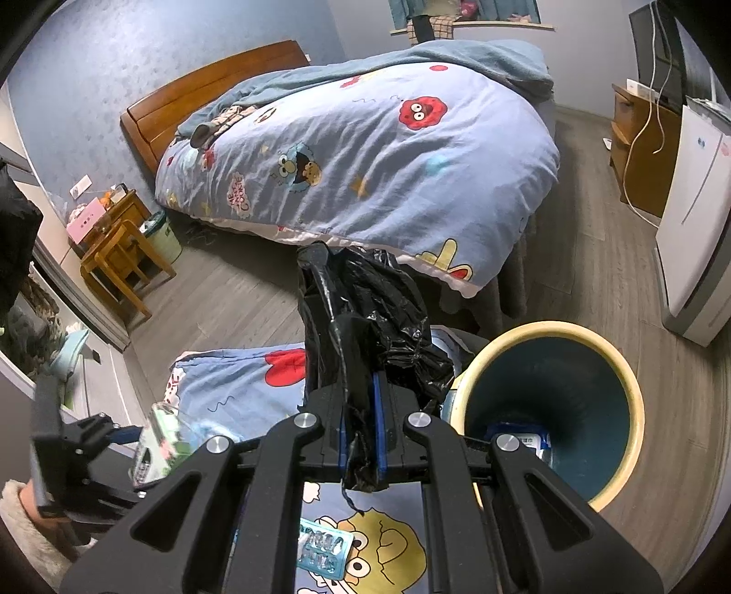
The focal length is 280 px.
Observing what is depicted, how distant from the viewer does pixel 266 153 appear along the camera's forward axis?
626 millimetres

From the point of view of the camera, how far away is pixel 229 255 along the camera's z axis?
117.6cm

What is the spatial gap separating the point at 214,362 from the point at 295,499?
473mm

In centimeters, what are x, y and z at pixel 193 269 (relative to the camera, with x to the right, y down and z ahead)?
(-83.6, -14.9, 121.4)

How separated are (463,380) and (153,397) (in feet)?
3.270

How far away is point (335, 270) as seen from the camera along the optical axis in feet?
0.405

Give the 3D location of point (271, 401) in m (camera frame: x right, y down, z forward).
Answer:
(-0.134, 0.151, 0.384)

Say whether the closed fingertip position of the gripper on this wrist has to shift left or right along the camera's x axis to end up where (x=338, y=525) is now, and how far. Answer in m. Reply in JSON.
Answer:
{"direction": "left", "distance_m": 0.028}

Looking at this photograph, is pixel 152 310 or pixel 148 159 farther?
pixel 148 159

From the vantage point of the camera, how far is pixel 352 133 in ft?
1.453

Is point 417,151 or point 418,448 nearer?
point 418,448

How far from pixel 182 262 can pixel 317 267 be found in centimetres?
157.6

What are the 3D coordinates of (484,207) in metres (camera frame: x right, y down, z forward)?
(0.135, -0.101, 0.278)

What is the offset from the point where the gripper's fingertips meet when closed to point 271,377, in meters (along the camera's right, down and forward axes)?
(-0.140, 0.083, 0.278)

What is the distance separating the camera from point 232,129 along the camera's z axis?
81.5 cm

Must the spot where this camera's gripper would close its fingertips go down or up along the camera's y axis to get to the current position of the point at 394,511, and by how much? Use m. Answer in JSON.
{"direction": "down", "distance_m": 0.199}

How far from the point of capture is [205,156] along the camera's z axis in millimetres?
872

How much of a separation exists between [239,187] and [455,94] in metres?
0.677

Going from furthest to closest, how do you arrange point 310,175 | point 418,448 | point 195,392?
1. point 310,175
2. point 195,392
3. point 418,448

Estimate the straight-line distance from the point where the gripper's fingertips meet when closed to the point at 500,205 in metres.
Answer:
0.250

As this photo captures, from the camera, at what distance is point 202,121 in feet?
3.894

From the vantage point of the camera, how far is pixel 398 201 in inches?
15.38

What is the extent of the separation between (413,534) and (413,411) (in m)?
0.261

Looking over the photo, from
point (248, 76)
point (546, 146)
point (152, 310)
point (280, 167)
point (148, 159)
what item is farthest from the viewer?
point (248, 76)

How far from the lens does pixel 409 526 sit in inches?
8.97

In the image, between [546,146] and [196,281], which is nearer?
[546,146]

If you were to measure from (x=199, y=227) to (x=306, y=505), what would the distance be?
175.9 centimetres
